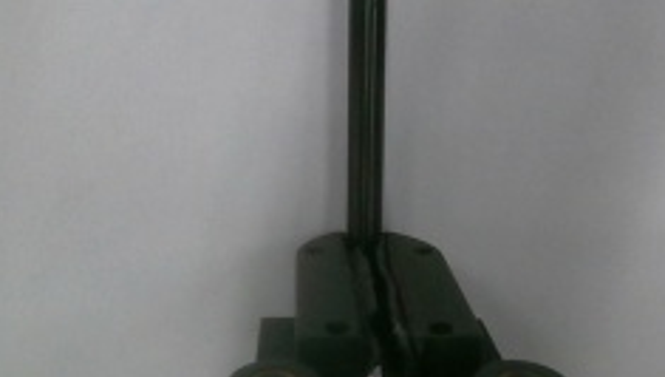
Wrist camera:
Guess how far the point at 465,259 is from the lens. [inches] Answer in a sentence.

In this image, the depth of the point at 465,259 is roughly 4.2 inches.

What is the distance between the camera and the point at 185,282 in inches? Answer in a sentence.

Looking through the camera, the point at 185,282 is about 4.1 inches away.

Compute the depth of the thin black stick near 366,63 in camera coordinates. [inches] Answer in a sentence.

The thin black stick near 366,63 lies at roughly 3.9 inches from the camera.

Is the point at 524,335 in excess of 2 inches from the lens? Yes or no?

Yes.

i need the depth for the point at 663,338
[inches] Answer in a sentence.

As far as I can tell, the point at 663,338 is 4.4 inches from the camera.

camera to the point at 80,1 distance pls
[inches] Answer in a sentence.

The point at 80,1 lies at roughly 3.8 inches from the camera.

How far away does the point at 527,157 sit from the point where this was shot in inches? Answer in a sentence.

Seen from the camera, the point at 527,157 lies at a depth of 4.2 inches.

